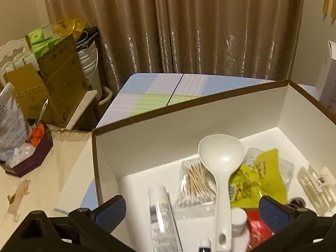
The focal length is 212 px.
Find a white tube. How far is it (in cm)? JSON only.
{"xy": [162, 220], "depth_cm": 27.6}
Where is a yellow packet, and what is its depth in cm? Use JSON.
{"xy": [258, 179], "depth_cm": 27.4}
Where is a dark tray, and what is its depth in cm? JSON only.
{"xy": [28, 155], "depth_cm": 69.0}
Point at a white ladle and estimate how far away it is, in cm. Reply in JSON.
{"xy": [220, 159], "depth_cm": 32.4}
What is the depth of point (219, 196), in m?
0.276
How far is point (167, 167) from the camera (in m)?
0.368
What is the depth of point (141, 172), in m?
0.361
